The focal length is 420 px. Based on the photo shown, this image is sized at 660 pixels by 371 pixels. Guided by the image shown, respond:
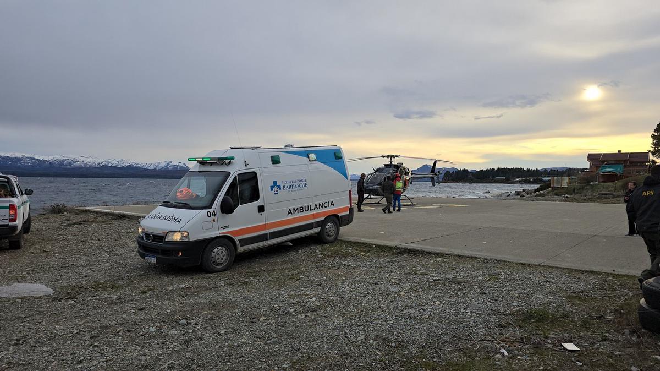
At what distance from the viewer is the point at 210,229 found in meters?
7.55

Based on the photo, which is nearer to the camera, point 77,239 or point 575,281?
point 575,281

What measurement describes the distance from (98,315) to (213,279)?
2036 millimetres

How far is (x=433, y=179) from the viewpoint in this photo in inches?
1230

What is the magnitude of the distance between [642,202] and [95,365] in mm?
6797

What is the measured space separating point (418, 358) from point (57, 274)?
22.7ft

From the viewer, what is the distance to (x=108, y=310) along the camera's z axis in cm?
561

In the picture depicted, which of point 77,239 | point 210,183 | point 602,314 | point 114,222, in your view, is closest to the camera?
point 602,314

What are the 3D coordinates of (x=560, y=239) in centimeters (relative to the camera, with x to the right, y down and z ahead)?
(578, 136, 1048)

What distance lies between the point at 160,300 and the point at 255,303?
1438 mm

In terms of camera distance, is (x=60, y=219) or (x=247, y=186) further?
(x=60, y=219)

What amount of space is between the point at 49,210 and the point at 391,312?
66.0 feet

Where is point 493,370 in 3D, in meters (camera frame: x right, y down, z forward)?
(1.43, 1.62, 3.68)

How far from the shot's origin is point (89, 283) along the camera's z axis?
23.2 ft

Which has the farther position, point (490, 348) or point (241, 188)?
point (241, 188)

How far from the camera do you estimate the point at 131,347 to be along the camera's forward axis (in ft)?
14.2

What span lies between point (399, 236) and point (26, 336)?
8292 millimetres

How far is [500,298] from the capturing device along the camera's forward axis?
18.9 ft

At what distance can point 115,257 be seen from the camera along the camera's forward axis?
9227 mm

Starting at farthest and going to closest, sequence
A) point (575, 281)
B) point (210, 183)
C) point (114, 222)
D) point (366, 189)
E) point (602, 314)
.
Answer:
point (366, 189) > point (114, 222) > point (210, 183) > point (575, 281) > point (602, 314)

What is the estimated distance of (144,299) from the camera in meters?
6.10

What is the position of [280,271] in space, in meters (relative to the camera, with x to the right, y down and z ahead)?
(-0.90, 1.58, 7.69)

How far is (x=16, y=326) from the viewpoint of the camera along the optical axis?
498cm
